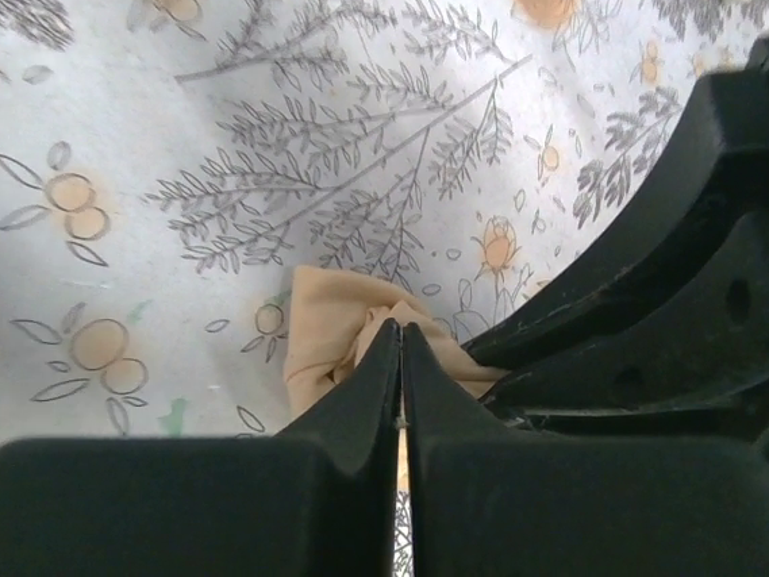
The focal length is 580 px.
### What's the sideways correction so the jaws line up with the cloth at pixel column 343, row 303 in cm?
Left by 1.6 cm

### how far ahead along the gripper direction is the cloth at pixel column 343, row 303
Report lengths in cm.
1.1 cm

